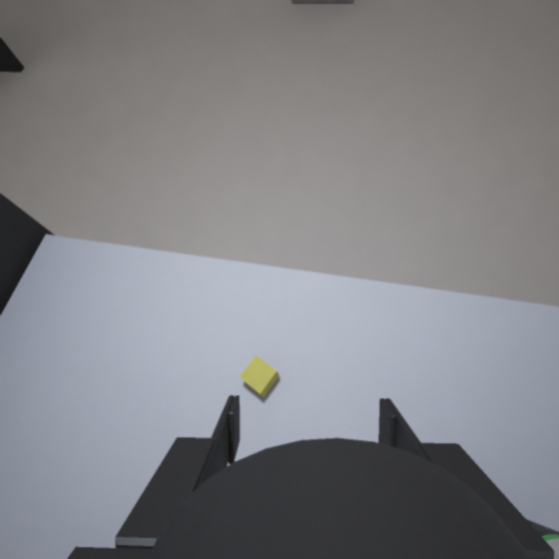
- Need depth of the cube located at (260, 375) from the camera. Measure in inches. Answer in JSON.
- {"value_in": 12.2}
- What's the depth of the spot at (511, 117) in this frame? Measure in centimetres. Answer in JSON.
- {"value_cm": 124.7}
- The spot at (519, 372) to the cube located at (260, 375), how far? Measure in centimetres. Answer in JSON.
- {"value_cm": 23.8}
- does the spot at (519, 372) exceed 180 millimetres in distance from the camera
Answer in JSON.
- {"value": true}
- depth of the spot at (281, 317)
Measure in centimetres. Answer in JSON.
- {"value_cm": 35.7}
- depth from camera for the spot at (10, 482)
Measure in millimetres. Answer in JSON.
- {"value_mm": 317}
